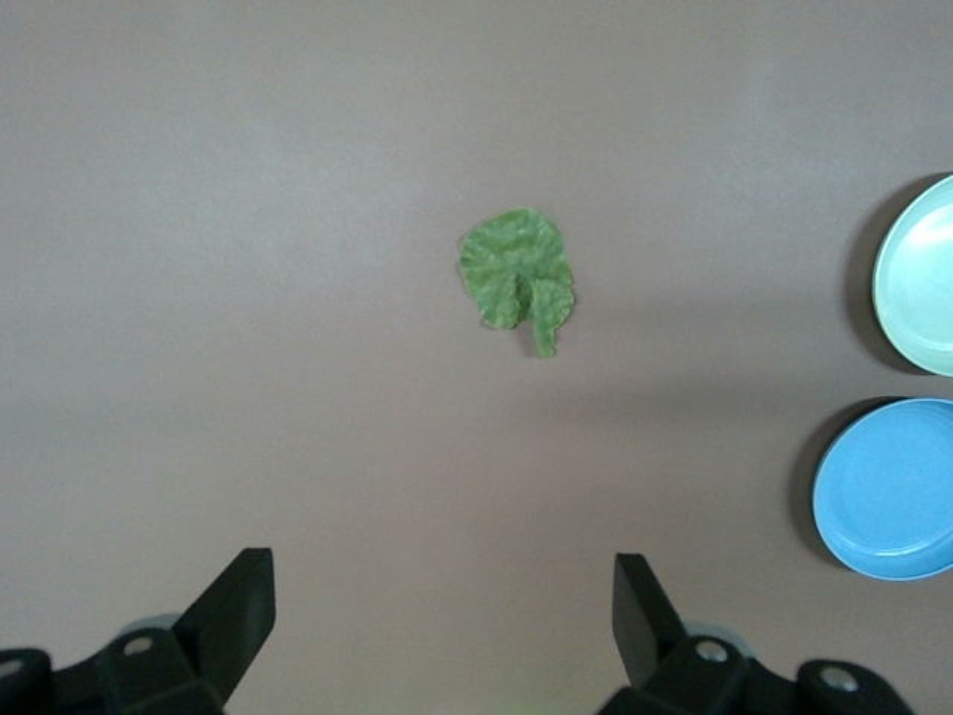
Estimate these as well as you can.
Sideways adjustment for the green leaf at (514, 264)? right by 41mm
Project the fingertip-to-green leaf at (514, 264) vector onto the approach axis: how long is it? 398mm
